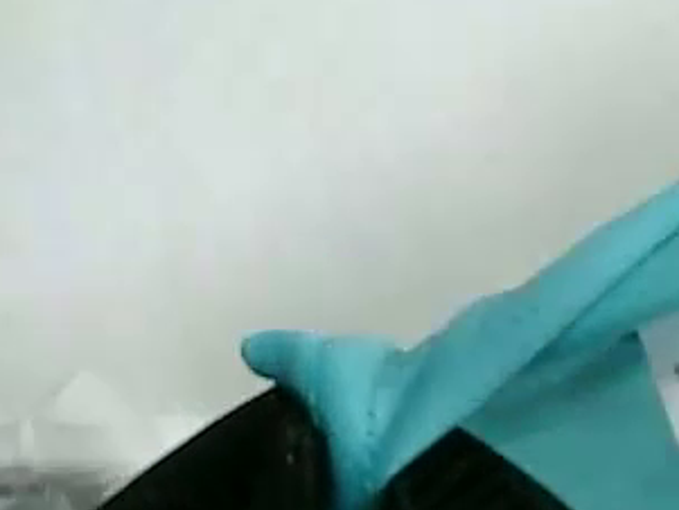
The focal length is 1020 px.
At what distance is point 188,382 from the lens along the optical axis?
1.117ft

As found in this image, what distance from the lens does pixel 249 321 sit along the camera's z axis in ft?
1.123

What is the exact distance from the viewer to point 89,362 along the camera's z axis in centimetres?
35.4

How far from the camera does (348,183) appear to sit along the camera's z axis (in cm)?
35.0

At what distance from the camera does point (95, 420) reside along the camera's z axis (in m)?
0.306

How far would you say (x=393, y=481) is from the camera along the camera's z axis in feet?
0.380

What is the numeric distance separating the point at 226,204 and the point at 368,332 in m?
0.073

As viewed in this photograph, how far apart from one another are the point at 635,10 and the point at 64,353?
0.748 feet

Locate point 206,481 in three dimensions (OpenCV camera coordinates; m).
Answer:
(-0.014, 0.024, 0.110)

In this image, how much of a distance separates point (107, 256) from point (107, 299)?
16 mm

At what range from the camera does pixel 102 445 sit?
11.84 inches

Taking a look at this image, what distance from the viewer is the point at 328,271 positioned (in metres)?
0.340

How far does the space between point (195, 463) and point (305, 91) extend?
0.267m

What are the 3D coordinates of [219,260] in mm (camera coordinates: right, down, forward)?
(-41, 2, 353)

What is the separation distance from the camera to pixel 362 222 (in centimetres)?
34.3

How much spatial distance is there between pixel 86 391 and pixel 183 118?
0.114m

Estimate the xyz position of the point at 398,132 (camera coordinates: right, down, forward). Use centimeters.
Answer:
(2.0, -4.3, 35.1)

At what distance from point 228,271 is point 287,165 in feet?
0.140
